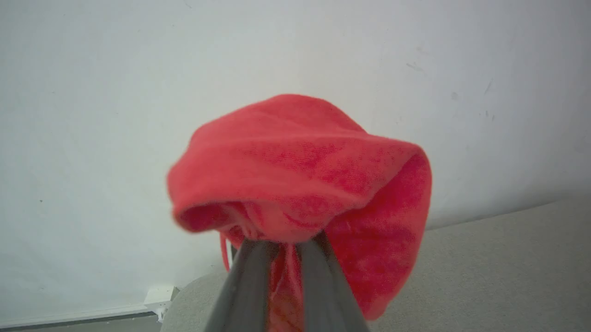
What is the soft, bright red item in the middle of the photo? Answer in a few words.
A red cloth
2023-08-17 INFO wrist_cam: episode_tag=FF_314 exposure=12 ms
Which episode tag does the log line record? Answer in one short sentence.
The episode tag is FF_314.
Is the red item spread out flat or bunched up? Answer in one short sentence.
The red item is bunched up.
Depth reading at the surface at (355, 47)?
~33.1 centimetres
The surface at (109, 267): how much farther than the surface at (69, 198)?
~14.7 centimetres
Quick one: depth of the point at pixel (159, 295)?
~65.1 centimetres
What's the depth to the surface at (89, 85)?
~34.3 centimetres
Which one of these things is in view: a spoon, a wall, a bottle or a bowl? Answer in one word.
Wall
